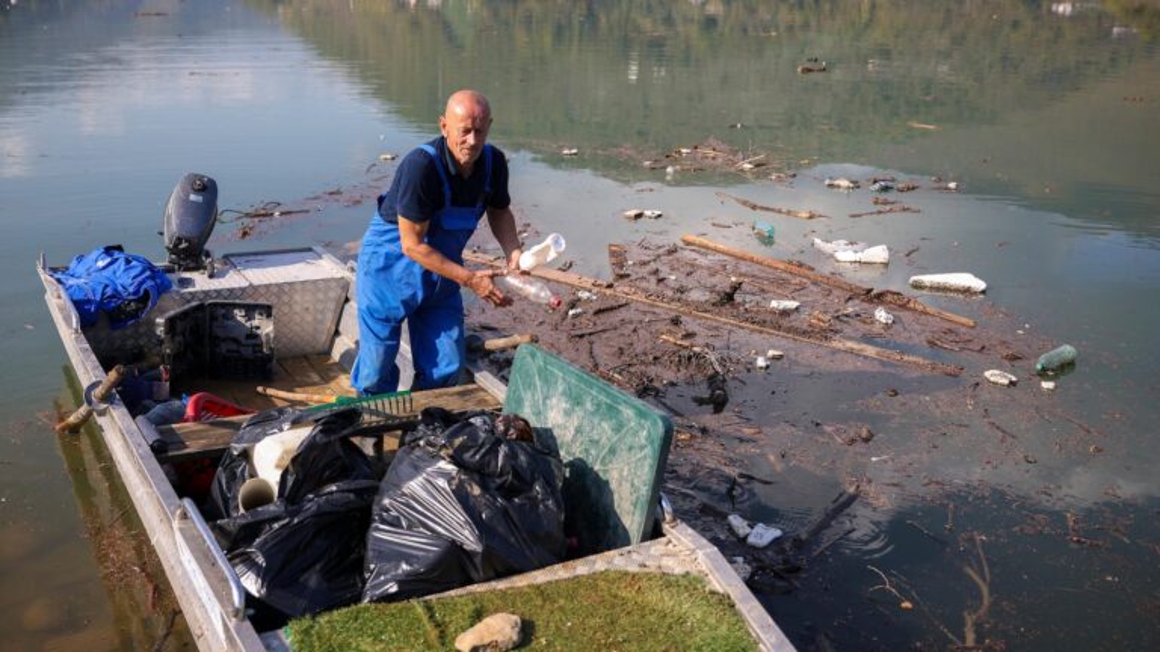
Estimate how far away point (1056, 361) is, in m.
7.211
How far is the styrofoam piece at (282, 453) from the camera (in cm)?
386.3
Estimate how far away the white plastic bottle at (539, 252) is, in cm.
454.3
